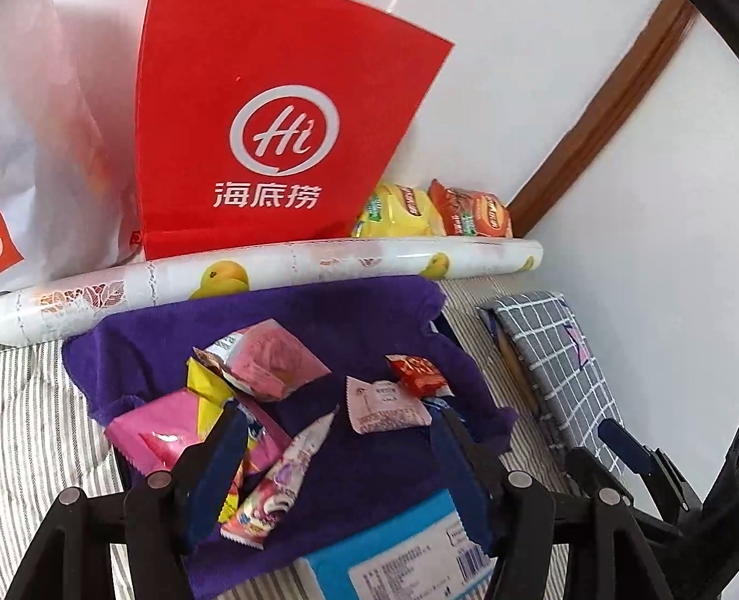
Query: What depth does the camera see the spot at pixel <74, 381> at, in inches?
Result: 7.1 in
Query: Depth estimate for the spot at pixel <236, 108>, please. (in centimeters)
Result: 19.1 cm
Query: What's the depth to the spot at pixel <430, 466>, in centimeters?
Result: 26.6 cm
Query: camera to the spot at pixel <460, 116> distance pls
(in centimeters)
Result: 42.3 cm
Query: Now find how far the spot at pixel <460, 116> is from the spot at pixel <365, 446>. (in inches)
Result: 17.6 in
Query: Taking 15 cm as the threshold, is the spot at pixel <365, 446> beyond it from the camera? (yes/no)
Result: yes
